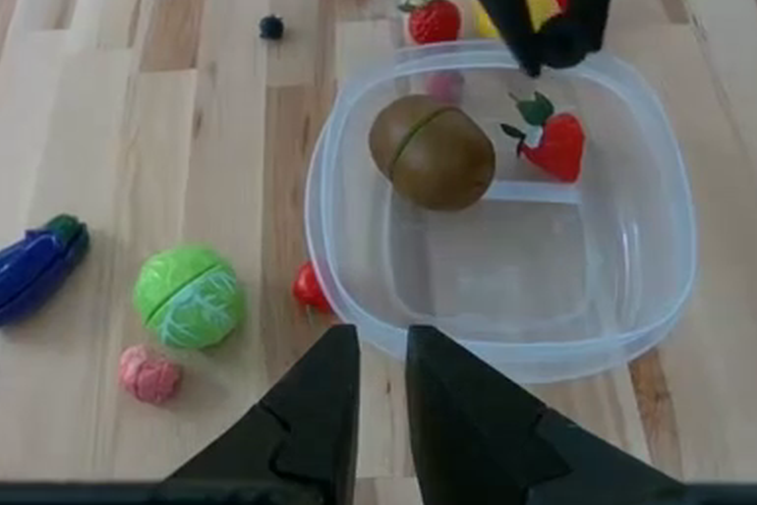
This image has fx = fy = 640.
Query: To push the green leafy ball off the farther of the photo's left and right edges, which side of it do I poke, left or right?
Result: Left
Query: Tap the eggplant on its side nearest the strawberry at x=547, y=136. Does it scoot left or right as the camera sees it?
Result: Left
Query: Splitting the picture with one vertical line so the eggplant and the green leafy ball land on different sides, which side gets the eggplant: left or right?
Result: Left
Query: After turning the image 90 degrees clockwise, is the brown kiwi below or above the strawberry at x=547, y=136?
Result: Above
